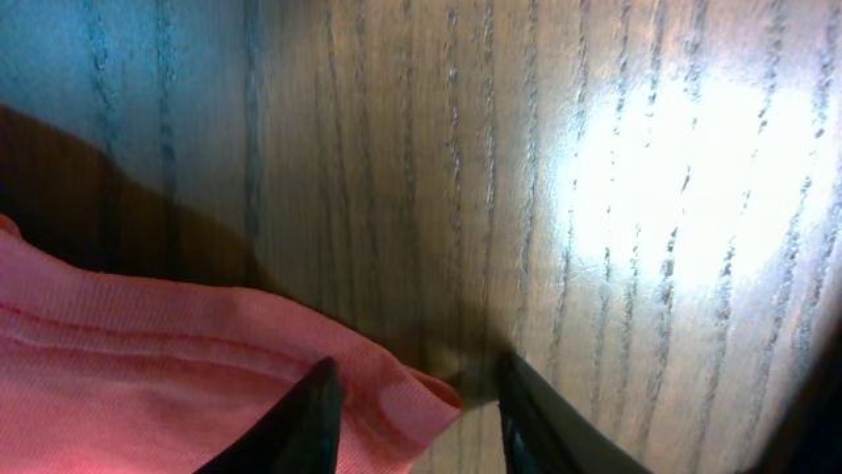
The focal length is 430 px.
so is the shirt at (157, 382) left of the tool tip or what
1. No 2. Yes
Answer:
2. Yes
